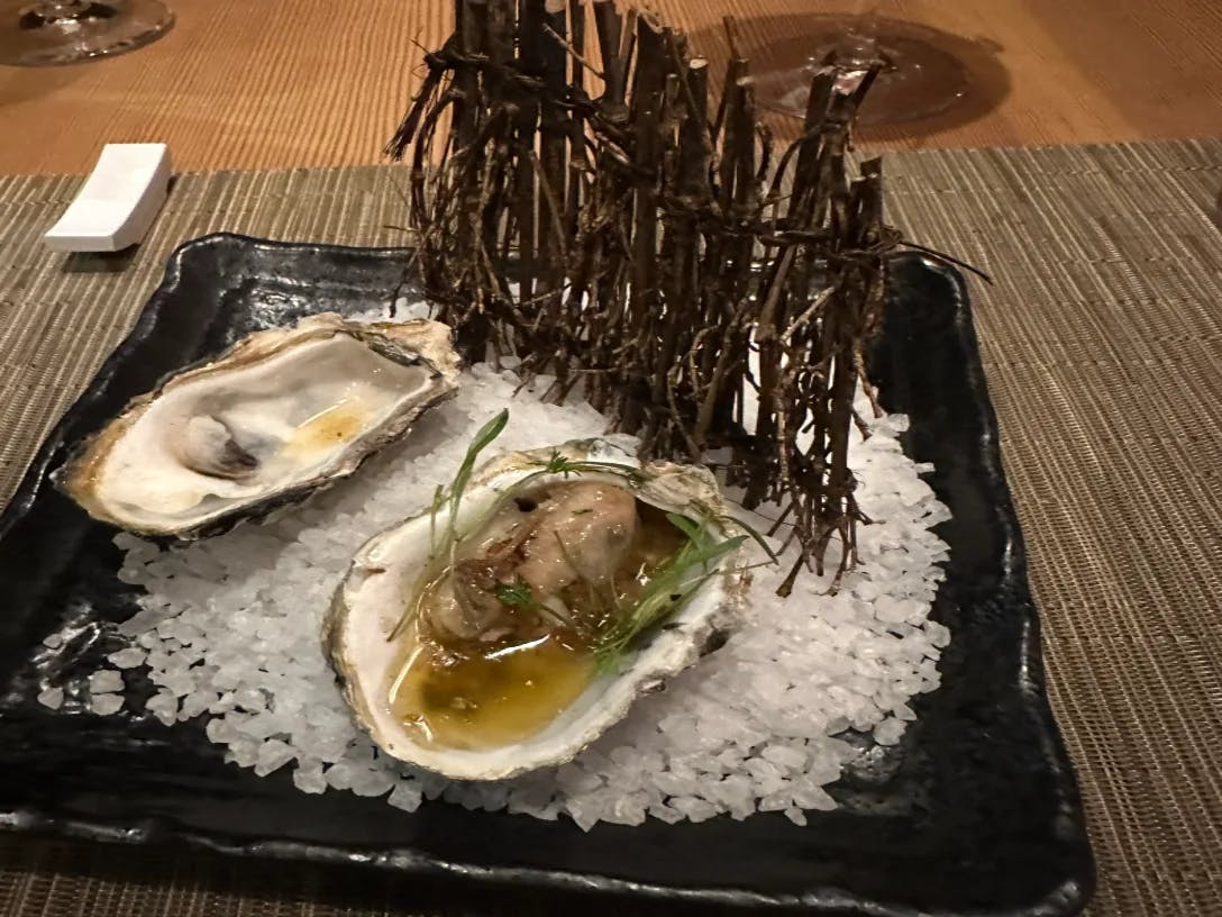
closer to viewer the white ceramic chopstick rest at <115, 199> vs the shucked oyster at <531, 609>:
the shucked oyster
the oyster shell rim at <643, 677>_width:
5.7 centimetres
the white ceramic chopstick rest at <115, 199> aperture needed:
2.4 centimetres
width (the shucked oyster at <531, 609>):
6.0 centimetres
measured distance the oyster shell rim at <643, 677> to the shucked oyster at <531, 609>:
2.8 centimetres
